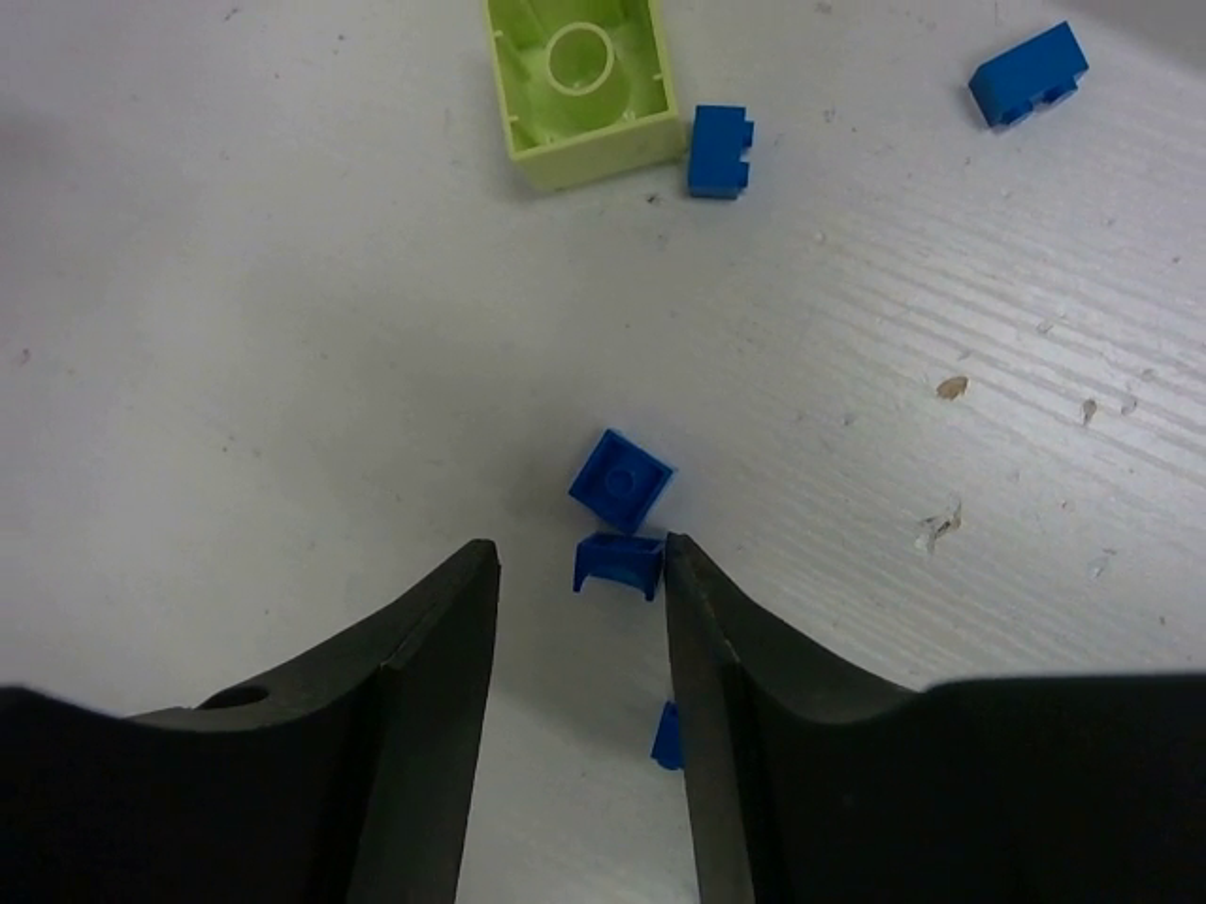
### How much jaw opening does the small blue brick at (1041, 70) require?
That'd be about 0.01 metres.

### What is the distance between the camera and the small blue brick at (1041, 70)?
Somewhere near 0.13 metres.

